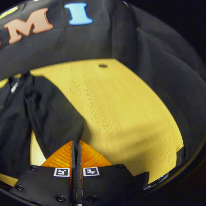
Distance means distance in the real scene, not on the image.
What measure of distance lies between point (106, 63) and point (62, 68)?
11.28 inches

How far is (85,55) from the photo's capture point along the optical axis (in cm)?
63.9

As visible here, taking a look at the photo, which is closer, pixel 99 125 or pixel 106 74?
pixel 99 125

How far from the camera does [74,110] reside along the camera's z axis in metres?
0.243

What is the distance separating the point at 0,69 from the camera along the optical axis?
0.399 metres

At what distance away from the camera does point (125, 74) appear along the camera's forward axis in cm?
46.2

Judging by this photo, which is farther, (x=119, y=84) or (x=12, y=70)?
(x=12, y=70)

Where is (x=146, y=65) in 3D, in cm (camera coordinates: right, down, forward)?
(45.5, -40.5, 79.2)

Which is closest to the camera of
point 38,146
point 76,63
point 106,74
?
point 38,146

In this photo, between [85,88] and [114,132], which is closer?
[114,132]

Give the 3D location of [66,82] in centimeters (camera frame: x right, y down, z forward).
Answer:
(-14.7, -10.2, 37.1)

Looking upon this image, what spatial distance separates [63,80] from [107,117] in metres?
0.281

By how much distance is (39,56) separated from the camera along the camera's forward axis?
0.520 metres

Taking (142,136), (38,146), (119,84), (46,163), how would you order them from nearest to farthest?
(46,163), (38,146), (142,136), (119,84)

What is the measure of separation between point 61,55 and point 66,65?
5.31 inches

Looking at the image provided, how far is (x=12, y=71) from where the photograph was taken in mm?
479

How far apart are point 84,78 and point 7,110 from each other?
0.345 meters

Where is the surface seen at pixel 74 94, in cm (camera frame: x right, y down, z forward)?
(-9.4, -3.5, 31.0)

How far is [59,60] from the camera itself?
599 mm

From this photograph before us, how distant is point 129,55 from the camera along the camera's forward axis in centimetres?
73.7

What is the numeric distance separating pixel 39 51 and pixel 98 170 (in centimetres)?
79.8

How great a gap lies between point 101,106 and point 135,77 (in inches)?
11.85

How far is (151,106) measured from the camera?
29.8cm
